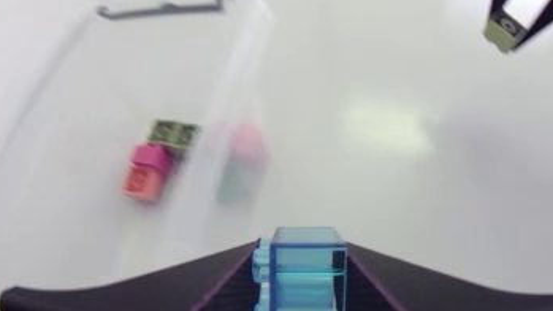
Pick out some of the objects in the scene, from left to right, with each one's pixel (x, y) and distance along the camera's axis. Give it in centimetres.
pink toy brick: [148, 172]; 33.6 cm
dark green toy brick: [176, 137]; 35.3 cm

